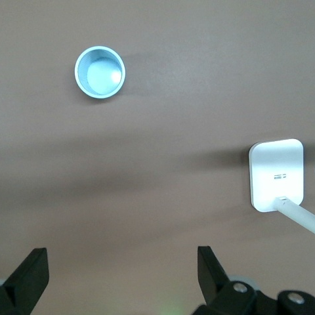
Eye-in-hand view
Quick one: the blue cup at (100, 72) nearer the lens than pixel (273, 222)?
Yes
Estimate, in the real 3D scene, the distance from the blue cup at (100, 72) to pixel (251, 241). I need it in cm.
Approx. 54.7 cm
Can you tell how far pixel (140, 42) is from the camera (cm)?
Approx. 53.5 cm
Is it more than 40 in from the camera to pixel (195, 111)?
No
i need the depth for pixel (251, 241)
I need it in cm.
Approx. 65.5 cm
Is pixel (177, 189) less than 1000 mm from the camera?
Yes
